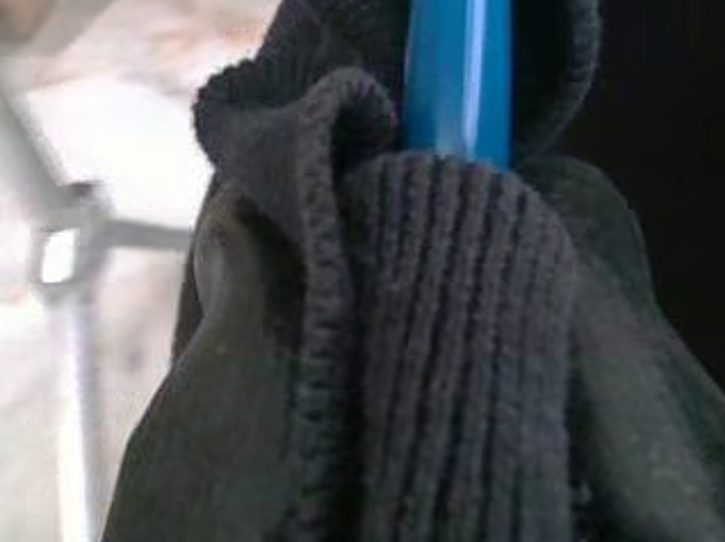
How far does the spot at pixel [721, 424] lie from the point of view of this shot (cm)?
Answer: 6.5 centimetres
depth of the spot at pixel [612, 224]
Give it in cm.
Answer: 7.7 centimetres
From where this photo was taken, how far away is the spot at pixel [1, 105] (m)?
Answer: 0.500 metres
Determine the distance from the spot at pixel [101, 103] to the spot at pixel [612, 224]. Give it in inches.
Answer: 42.7 inches
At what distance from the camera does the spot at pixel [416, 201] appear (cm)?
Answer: 6.2 centimetres
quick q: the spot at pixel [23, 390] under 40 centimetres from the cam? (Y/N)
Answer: N
